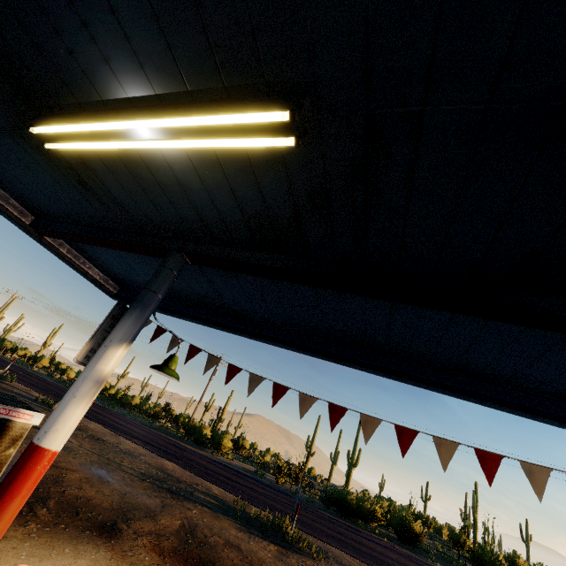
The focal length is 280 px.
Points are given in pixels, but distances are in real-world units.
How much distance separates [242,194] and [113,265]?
461cm

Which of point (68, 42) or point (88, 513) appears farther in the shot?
point (88, 513)

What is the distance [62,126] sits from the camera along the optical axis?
2.70m

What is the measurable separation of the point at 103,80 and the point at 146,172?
91 cm

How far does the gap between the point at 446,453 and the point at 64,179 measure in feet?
21.0

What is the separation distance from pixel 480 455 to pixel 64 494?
25.3 feet

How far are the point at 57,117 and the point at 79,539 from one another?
6118 mm

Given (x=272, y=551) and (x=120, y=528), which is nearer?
(x=120, y=528)

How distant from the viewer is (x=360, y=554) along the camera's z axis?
10.0 meters

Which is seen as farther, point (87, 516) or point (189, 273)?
point (87, 516)

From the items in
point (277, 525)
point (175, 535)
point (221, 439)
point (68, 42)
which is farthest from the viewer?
point (221, 439)

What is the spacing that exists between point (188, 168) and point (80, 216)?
9.82ft

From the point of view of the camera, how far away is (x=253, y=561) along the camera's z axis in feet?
20.5

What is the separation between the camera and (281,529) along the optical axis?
29.9 ft

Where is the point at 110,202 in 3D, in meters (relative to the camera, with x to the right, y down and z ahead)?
(-2.38, -1.12, 3.92)

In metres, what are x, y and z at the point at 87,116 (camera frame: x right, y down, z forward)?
(-1.78, -1.52, 2.58)

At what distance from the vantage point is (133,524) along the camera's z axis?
5672 mm

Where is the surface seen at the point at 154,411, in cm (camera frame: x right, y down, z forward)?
(-1248, 1248, 2745)

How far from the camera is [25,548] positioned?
3.93 metres

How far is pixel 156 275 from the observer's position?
375 cm

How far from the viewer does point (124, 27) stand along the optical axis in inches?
76.1

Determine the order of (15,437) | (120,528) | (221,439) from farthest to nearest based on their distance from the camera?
1. (221,439)
2. (120,528)
3. (15,437)

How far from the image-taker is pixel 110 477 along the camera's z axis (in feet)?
25.7
